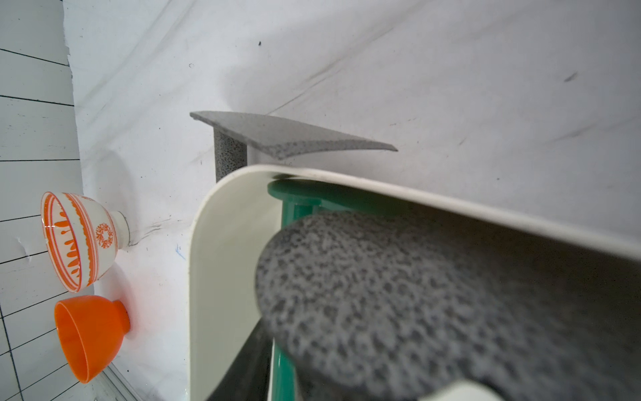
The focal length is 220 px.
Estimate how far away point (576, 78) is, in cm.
9.2
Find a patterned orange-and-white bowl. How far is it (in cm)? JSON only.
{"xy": [85, 231], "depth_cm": 24.5}
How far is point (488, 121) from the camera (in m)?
0.107
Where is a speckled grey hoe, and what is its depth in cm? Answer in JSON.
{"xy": [377, 335], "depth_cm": 5.1}
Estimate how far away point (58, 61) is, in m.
0.330
